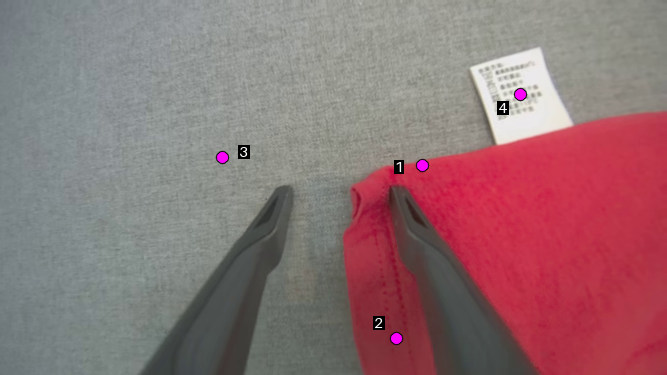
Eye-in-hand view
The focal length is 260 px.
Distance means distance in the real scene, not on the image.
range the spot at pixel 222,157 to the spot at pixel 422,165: 3.2 inches
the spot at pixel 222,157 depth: 4.2 inches
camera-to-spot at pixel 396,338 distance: 3.6 inches
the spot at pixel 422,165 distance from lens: 3.7 inches
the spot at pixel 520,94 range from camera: 3.6 inches
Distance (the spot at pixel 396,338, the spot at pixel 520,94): 4.0 inches
